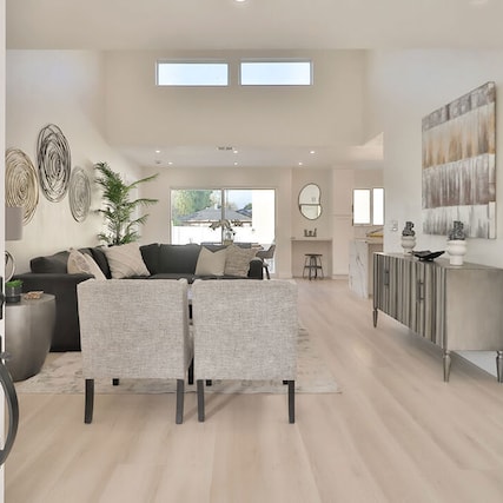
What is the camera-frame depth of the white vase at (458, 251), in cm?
400.4
